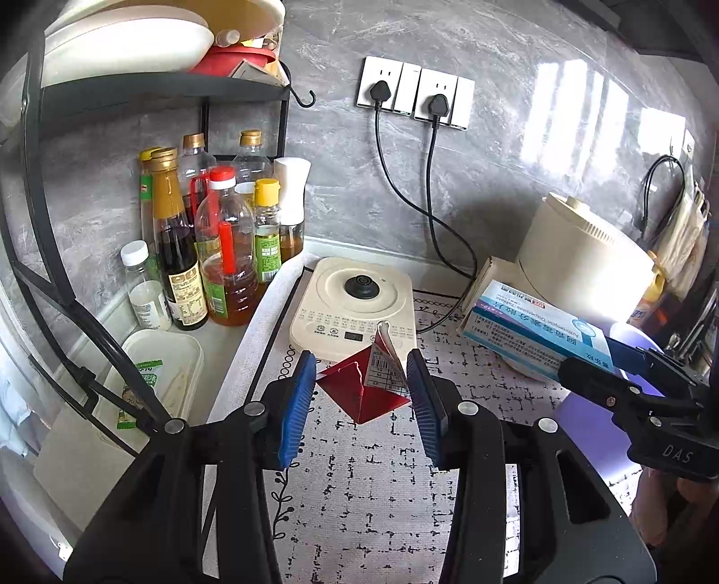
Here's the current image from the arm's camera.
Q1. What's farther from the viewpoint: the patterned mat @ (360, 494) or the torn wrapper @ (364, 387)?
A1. the patterned mat

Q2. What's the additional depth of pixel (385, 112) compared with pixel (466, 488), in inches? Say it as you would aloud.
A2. thirteen inches

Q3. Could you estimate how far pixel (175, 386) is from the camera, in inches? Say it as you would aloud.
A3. ten inches

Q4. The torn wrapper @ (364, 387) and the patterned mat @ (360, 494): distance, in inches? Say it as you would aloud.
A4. seven inches

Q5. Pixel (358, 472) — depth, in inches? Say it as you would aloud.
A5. nine inches

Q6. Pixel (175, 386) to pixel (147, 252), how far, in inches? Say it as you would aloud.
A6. seven inches

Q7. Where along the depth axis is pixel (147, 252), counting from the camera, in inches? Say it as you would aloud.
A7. eleven inches

